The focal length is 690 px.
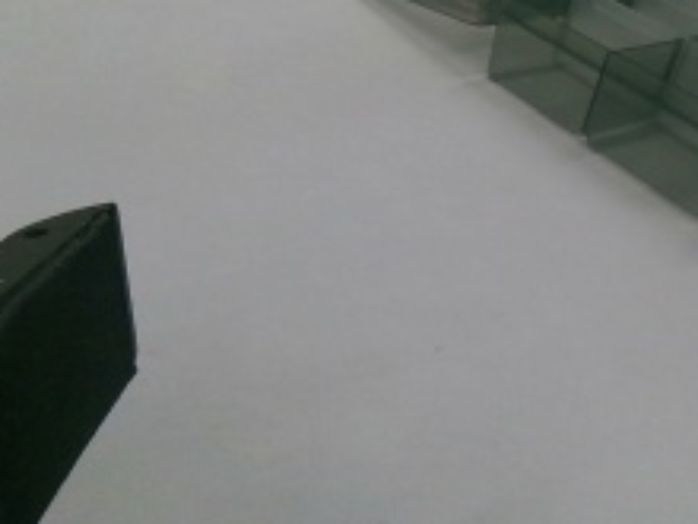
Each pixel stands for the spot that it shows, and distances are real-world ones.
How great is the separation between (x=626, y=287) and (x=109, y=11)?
0.864 feet

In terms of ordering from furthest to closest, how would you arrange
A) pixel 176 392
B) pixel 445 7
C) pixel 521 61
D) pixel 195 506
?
pixel 445 7 → pixel 521 61 → pixel 176 392 → pixel 195 506

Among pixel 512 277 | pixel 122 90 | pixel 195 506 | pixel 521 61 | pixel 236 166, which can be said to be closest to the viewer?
pixel 195 506

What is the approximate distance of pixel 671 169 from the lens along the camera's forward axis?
245 millimetres

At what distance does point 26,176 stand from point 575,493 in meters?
0.186

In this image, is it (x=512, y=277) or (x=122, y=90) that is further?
(x=122, y=90)

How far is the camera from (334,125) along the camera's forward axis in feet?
0.880

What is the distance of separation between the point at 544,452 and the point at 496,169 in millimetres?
123

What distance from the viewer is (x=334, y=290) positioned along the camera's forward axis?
19.9 cm

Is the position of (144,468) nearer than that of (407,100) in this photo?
Yes

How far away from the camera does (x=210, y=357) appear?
0.579 ft

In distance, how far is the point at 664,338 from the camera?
19.7 cm

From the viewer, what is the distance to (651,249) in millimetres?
228

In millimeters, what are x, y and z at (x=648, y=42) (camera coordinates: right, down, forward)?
(131, -96, 287)

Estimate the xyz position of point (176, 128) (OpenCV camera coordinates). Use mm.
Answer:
(-63, -49, 255)

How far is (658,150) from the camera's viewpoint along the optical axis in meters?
0.248

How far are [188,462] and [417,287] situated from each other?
0.081m

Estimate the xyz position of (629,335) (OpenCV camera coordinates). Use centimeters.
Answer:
(8.1, 2.1, 19.6)

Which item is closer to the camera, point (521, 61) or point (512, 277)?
point (512, 277)

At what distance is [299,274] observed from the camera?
20.3cm

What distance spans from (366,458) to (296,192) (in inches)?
4.05

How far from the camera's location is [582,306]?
0.667ft

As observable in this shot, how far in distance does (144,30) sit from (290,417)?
0.726 feet
